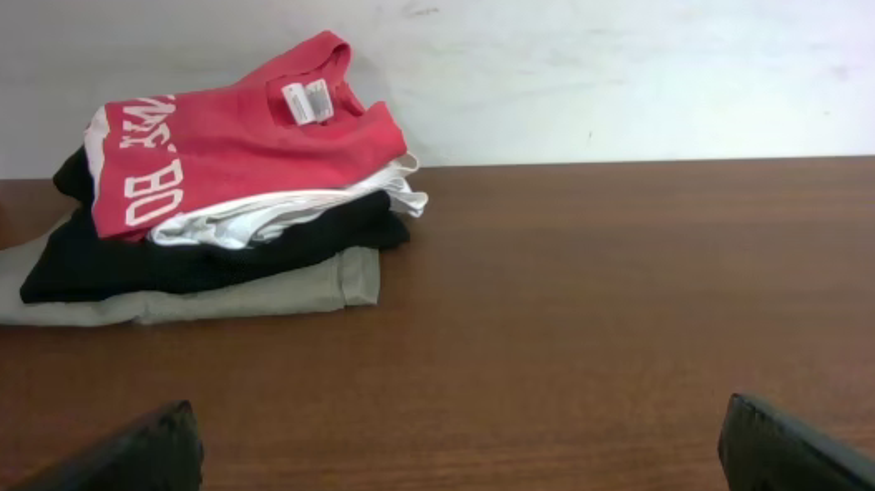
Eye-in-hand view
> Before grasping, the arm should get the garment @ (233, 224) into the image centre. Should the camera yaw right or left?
left
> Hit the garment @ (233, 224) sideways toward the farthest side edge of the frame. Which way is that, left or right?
right
